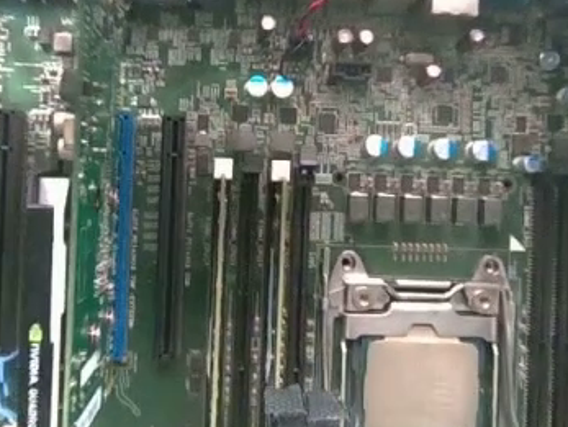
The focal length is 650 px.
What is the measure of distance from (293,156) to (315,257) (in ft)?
0.13

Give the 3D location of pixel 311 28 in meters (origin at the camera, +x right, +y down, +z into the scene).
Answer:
(0.011, -0.070, 0.244)

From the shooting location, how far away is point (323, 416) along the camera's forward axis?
0.15 m

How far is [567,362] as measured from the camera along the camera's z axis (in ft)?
0.85

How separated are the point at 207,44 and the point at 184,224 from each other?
0.07 meters

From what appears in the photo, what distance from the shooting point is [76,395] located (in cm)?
18.3

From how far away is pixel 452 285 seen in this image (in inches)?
9.94

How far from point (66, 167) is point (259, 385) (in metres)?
0.11

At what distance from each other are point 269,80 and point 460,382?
135mm

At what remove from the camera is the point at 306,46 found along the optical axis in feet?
0.80

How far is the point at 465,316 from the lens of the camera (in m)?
0.25

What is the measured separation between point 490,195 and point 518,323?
0.05 meters

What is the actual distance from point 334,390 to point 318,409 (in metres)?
0.11

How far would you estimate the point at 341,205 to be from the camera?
0.824 feet

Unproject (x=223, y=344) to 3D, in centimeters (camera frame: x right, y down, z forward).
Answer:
(-2.3, 4.9, 24.7)

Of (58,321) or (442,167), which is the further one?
(442,167)

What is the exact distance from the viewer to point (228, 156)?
0.24 meters

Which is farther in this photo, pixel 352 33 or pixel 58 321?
pixel 352 33

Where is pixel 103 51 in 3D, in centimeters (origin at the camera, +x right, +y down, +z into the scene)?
(-5.5, -5.0, 19.4)

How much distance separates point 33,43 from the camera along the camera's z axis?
23.9 cm
